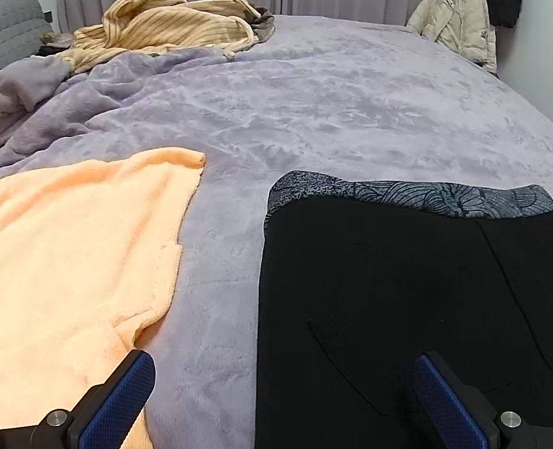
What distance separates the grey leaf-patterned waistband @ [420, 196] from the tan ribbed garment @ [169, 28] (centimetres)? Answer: 84.8 cm
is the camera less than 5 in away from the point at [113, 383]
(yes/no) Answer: yes
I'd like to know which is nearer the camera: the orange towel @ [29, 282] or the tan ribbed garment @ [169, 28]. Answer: the orange towel
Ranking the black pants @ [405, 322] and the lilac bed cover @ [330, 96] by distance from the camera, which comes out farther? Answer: the lilac bed cover
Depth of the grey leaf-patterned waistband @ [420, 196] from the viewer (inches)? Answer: 8.0 in
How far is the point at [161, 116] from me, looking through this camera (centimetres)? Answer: 43.1 cm
